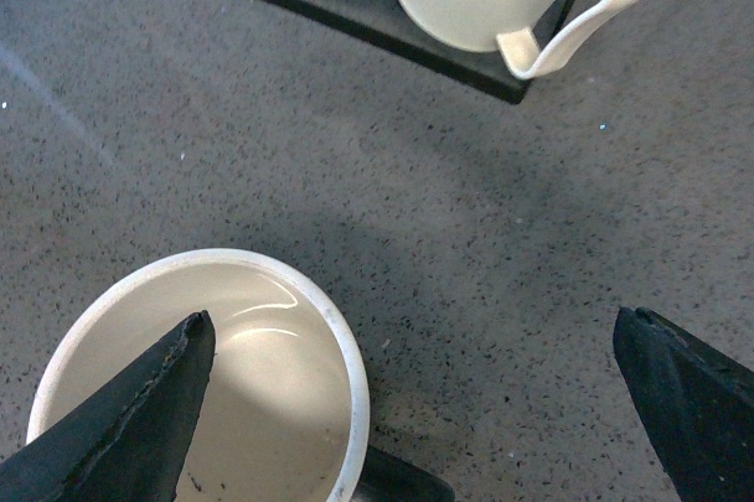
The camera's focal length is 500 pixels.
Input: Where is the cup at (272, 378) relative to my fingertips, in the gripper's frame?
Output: left: 0.047 meters, then down: 0.110 meters, then forward: 0.081 meters
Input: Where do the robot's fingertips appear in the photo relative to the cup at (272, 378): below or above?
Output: above
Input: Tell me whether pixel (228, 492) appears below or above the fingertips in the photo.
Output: below
